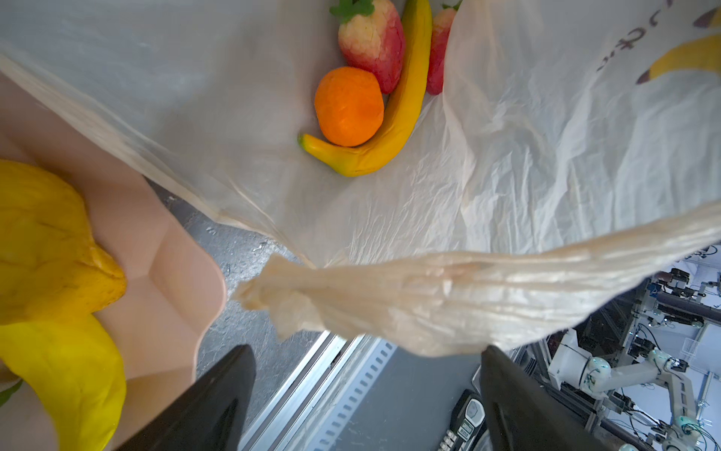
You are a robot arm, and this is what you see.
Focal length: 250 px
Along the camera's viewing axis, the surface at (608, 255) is 8 centimetres out.
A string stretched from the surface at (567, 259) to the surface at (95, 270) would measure 21 centimetres.
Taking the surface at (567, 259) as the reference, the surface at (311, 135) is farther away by 15 centimetres.
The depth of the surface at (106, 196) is 13 centimetres.
